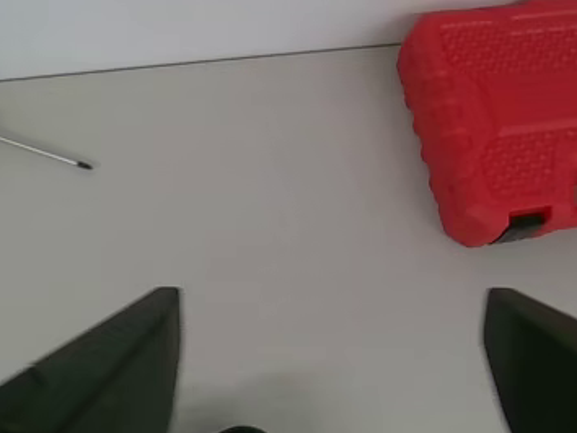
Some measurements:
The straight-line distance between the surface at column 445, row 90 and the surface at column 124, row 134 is 0.277 m.
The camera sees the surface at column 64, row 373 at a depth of 0.071 m.
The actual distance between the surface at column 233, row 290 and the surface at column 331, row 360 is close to 0.096 m.
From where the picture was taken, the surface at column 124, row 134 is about 0.558 m away.
